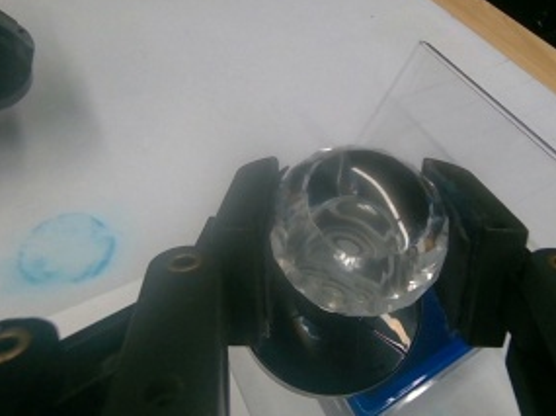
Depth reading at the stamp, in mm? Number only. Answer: 87
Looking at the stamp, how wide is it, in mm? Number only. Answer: 36
